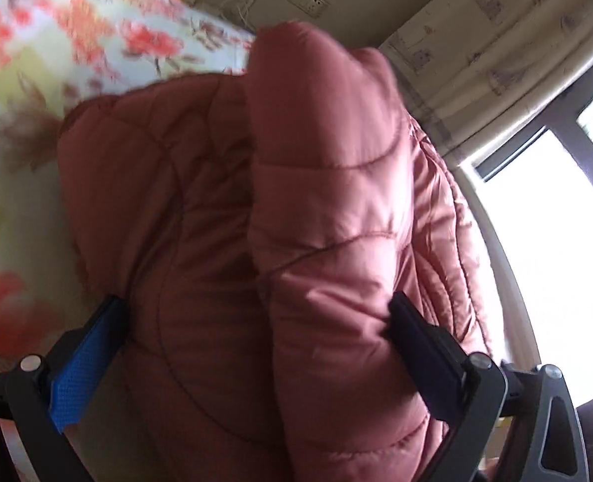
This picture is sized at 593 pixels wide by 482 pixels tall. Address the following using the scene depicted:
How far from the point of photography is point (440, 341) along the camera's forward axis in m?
0.081

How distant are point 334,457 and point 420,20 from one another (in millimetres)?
1174

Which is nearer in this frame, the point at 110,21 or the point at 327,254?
the point at 327,254

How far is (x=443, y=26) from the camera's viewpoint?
76.9 cm

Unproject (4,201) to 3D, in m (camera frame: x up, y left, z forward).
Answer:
(0.016, 0.138, 0.096)

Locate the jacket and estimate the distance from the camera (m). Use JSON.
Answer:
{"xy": [306, 234], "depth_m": 0.084}

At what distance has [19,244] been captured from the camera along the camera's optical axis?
96mm

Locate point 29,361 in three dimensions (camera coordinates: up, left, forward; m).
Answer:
(-0.036, 0.070, 0.054)

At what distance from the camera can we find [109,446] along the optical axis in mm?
88

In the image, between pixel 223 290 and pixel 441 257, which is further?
pixel 441 257

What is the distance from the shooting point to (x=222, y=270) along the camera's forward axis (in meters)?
0.095

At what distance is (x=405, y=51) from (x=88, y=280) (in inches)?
43.26

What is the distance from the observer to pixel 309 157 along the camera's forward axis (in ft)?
0.283

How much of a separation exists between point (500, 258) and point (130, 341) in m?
0.790

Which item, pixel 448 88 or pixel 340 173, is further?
pixel 448 88

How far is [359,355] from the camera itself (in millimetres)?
83

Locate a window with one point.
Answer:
[565, 273]

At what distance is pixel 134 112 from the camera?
9.9 centimetres

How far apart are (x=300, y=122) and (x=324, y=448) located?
0.096 metres
